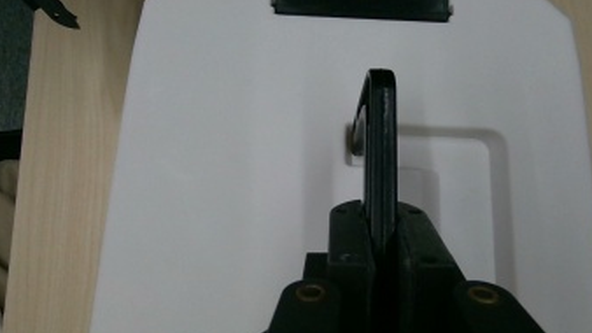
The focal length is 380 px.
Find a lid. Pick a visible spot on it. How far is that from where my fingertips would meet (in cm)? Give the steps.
Where the fingertips would meet: at (365, 232), depth ≈ 11.2 cm
Lid: at (230, 169), depth ≈ 11.8 cm
Ahead = object depth − fingertip depth = 11.8 − 11.2 = 0.6 cm
Right of the fingertips ≈ -4.2 cm
Down from the fingertips ≈ -1.9 cm
Total distance = √(ahead² + right² + down²) = √(0.6² + (-4.2)² + (-1.9)²) = 4.6 cm
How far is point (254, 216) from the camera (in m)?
0.115
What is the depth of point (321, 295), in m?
0.071
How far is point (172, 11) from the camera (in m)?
0.130
